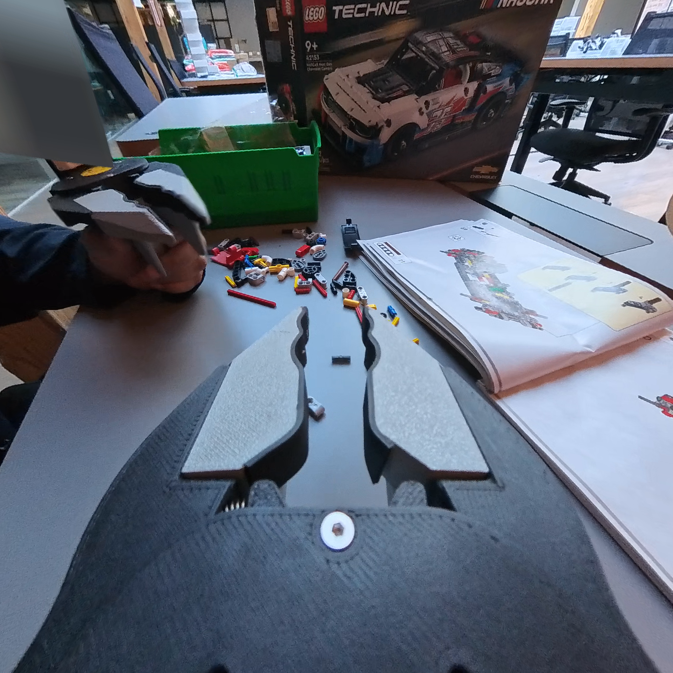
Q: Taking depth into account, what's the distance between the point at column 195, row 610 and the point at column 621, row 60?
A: About 2101 millimeters.
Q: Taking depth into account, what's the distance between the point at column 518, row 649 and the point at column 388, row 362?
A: About 68 millimeters.
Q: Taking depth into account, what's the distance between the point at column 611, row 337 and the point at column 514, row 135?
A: About 451 millimeters.
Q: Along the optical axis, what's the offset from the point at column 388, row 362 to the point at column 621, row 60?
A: About 1115 millimeters.
